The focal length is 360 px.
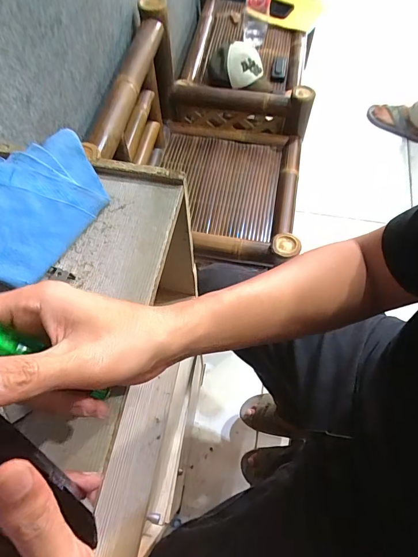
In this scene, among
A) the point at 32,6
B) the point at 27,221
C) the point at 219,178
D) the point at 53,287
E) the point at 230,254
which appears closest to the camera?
the point at 53,287

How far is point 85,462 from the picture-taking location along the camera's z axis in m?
0.256

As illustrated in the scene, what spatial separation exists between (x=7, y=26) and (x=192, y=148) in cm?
67.6

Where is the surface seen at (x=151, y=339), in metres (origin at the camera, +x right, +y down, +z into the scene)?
(-0.038, 0.040, 0.234)

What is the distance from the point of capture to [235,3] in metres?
1.396

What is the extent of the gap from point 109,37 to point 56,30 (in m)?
0.225

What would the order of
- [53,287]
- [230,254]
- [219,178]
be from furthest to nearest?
[219,178] → [230,254] → [53,287]

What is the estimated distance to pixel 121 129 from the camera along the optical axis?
0.794 metres

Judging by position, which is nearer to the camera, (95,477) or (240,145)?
(95,477)

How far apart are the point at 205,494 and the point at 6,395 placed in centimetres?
102.7

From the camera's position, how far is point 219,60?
1.150 m

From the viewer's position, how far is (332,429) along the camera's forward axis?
51.2 cm

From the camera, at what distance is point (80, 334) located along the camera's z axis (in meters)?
0.212

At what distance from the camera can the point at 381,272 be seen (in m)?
0.385

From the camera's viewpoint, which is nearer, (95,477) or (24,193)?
(95,477)

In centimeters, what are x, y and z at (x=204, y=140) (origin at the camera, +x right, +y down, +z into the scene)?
(-1.6, -45.0, 117.2)

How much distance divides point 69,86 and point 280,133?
73.4cm

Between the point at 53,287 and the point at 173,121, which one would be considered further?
the point at 173,121

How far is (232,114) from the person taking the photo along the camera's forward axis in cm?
117.8

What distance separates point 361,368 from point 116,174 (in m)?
0.443

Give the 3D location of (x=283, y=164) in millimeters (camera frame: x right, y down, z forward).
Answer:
(236, -360, 1142)

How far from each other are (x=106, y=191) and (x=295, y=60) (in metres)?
1.232

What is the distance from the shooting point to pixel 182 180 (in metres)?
0.358
